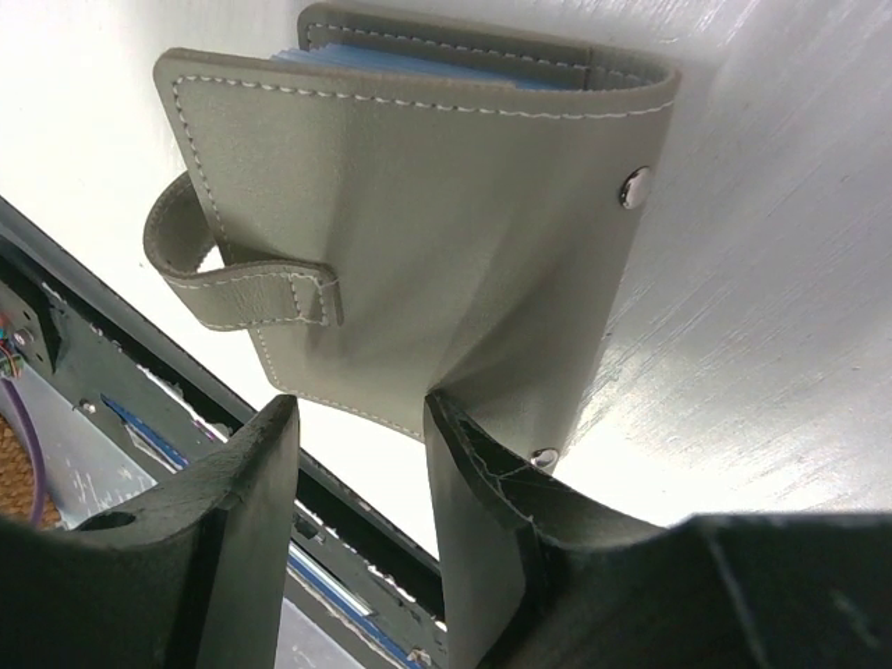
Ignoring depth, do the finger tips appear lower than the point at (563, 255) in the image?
Yes.

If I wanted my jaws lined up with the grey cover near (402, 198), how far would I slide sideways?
Right by 0.008 m.

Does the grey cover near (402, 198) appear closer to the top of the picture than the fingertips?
Yes.

